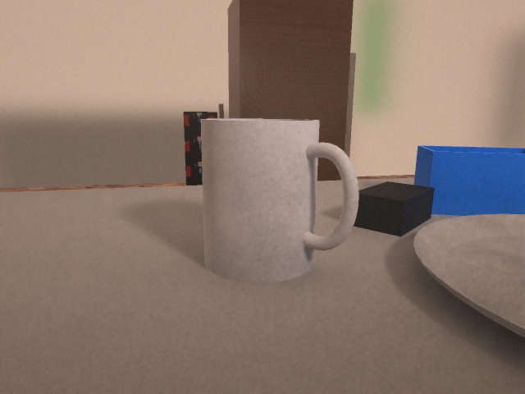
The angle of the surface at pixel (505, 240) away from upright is 90°.
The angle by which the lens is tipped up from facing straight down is 77°.
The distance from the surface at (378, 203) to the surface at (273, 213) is 16.0 centimeters.
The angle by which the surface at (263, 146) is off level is 90°.
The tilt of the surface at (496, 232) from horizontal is 21°.
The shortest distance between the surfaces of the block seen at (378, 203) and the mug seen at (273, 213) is 9.0 centimeters.
